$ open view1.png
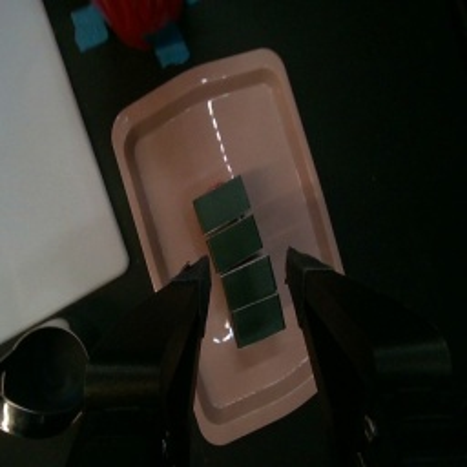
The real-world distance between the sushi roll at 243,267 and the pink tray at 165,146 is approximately 10.0 cm.
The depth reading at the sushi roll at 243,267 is 21.1 cm.
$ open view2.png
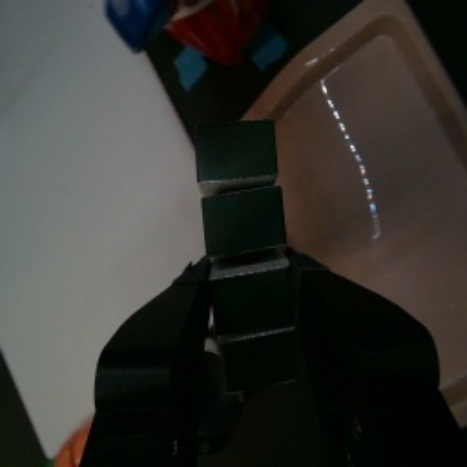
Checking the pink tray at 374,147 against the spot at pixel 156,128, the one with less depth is the pink tray at 374,147.
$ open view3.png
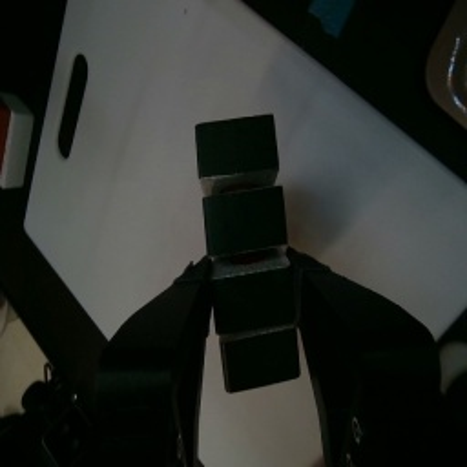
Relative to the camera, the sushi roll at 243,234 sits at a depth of 12.2 cm.
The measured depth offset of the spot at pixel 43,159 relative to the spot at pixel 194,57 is 9.6 cm.
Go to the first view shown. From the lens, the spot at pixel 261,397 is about 23.9 cm away.
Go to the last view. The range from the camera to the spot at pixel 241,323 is 11.8 cm.
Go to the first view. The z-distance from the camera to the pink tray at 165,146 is 23.7 cm.
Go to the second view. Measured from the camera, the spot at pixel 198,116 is 24.1 cm away.
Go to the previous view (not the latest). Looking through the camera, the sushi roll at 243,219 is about 11.9 cm away.
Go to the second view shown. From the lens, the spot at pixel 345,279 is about 10.4 cm away.
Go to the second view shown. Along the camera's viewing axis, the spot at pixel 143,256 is 25.9 cm out.
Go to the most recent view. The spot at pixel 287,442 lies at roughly 23.5 cm from the camera.
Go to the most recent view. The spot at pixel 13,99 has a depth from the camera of 32.0 cm.
